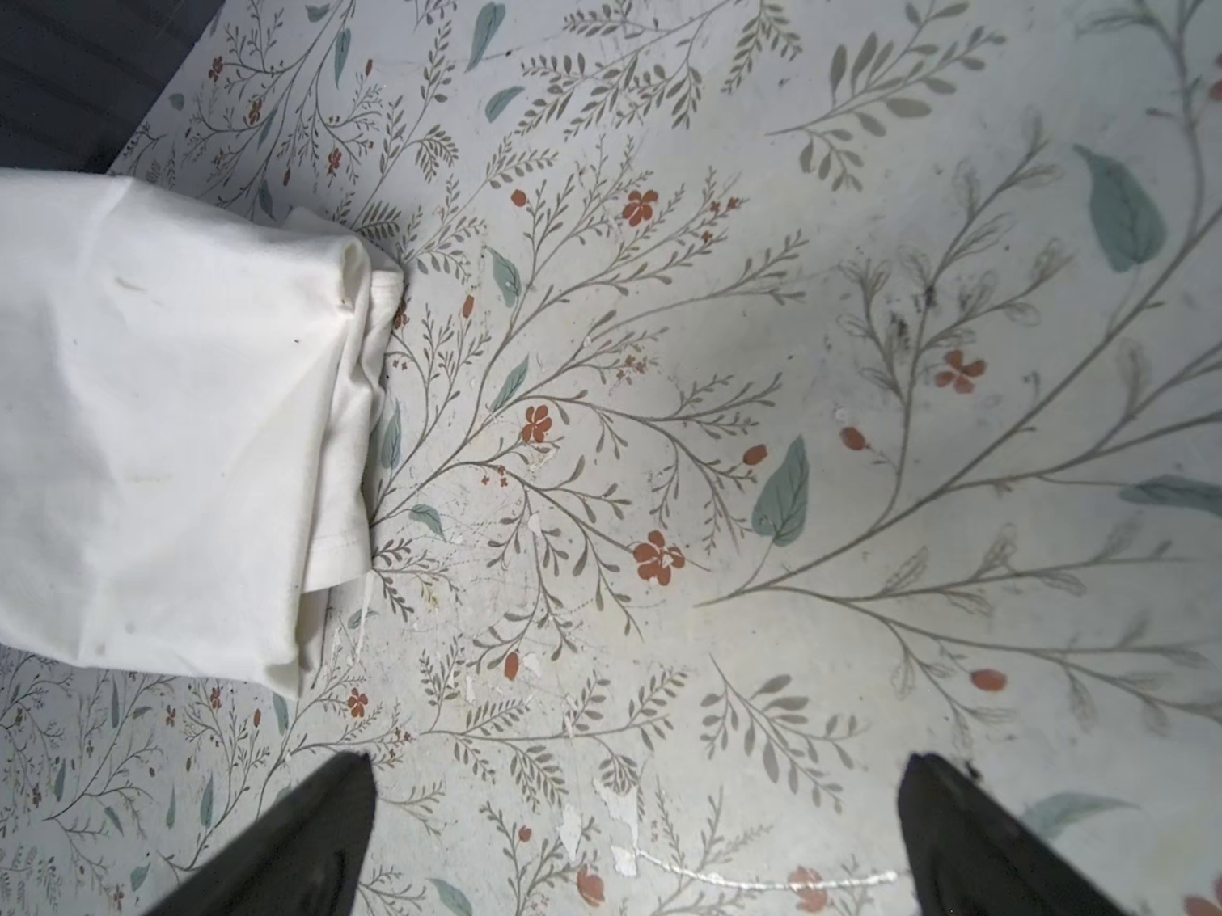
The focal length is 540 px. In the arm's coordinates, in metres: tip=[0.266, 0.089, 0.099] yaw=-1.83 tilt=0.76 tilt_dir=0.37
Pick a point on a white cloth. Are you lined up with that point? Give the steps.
White cloth: at (135, 348)
Going straight down, the gripper lands at: (774, 674)
Gap right in the image ≈ -0.272 m
Gap up in the image ≈ 0.126 m
Image right, in the arm's axes = (cos(yaw), sin(yaw)) = (cos(-1.83), sin(-1.83)) = (-0.256, -0.967)
Image up, in the arm's axes = (-sin(yaw), cos(yaw)) = (0.967, -0.256)
Move = gap right * image right + gap up * image up = -0.272 * (-0.256, -0.967) + 0.126 * (0.967, -0.256) = (0.191, 0.231) m
Target = tip + move = (0.266, 0.089) + (0.191, 0.231) = (0.457, 0.320) m
Distance to move = sqrt(0.191^2 + 0.231^2) = 0.300 m
Lined up (within 0.02 m)? 0.300 >= 0.02, so no
